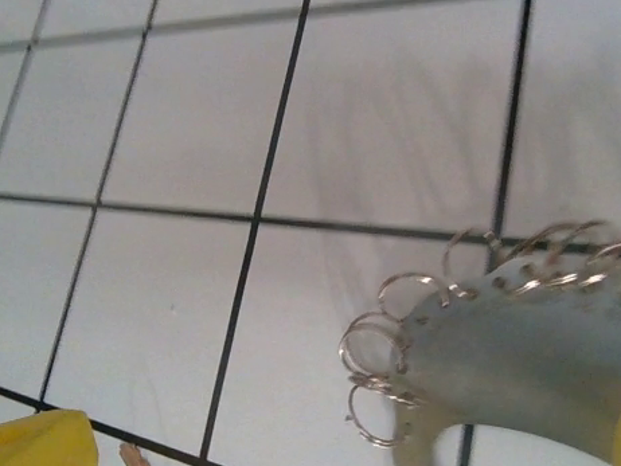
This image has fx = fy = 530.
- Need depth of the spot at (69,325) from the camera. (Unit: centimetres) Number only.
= 26.4
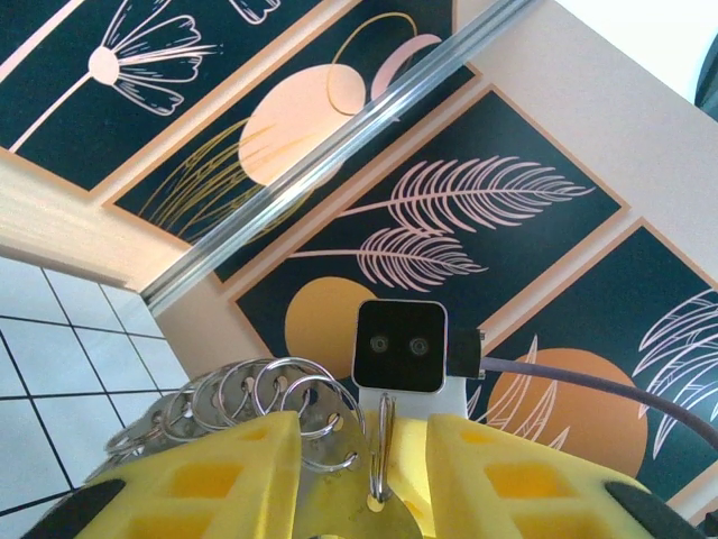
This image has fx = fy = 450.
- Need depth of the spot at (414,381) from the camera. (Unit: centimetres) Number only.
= 19.9
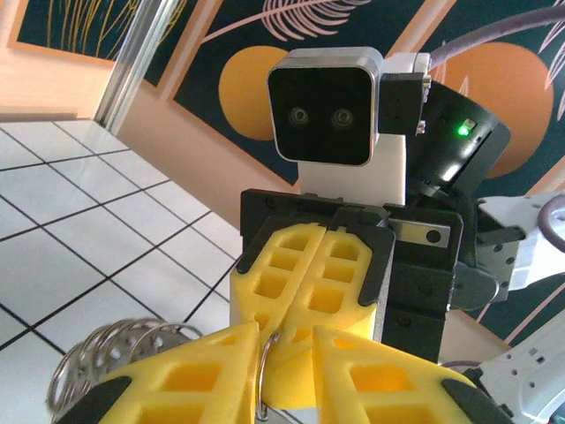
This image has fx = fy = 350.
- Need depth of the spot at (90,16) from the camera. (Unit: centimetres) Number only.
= 56.8
